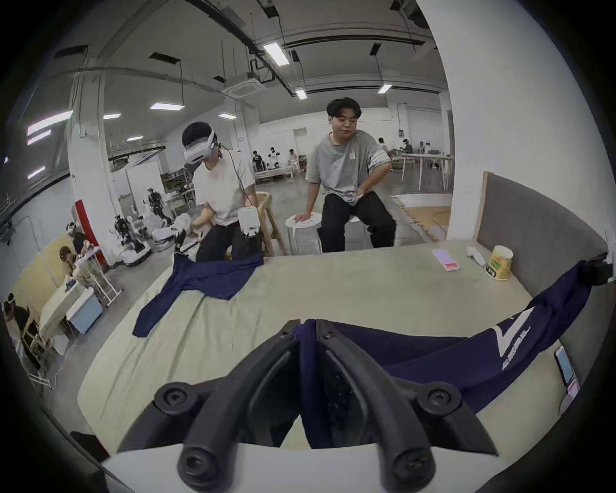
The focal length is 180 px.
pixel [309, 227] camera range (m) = 1.3
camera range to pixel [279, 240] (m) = 1.4
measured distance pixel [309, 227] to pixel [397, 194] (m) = 2.9
